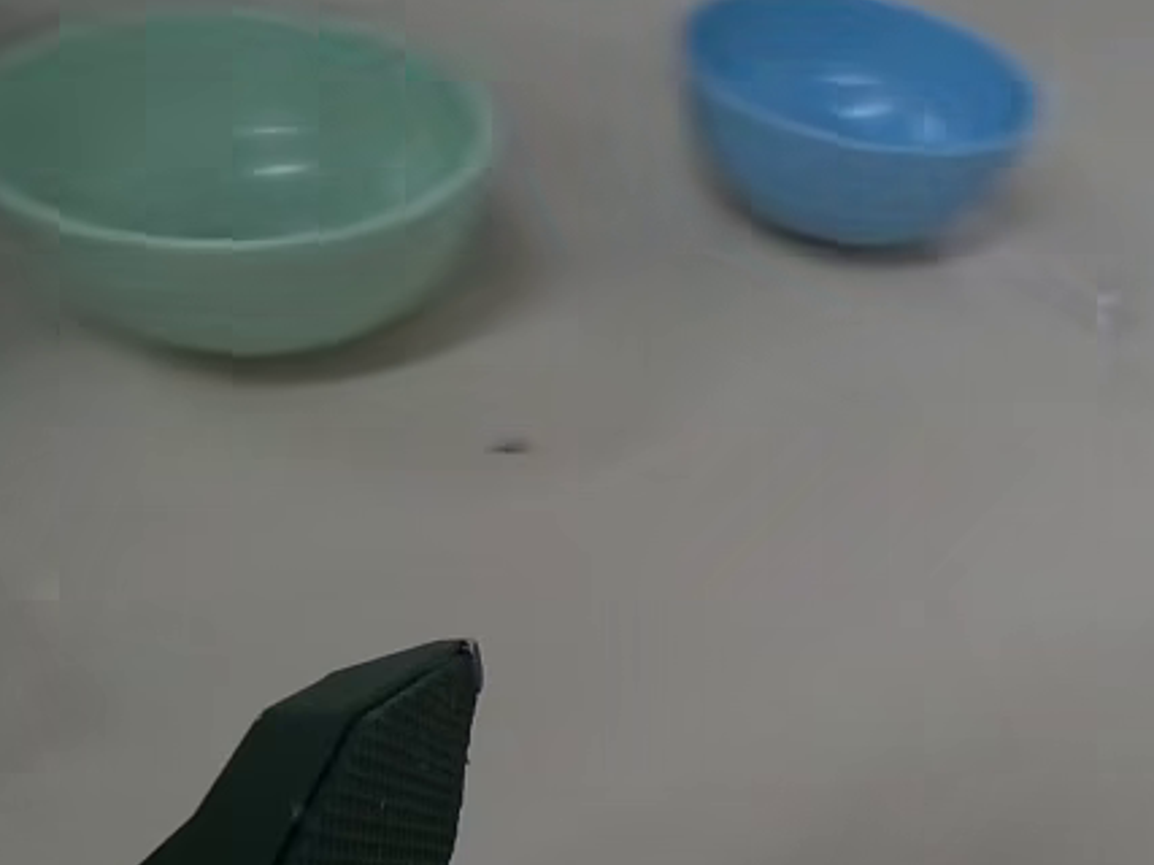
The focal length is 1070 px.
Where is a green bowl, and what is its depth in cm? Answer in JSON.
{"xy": [255, 131], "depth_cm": 32.5}
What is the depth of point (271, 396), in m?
0.278
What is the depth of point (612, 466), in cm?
28.4
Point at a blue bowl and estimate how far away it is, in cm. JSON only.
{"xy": [855, 117], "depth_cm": 41.6}
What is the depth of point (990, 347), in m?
0.356
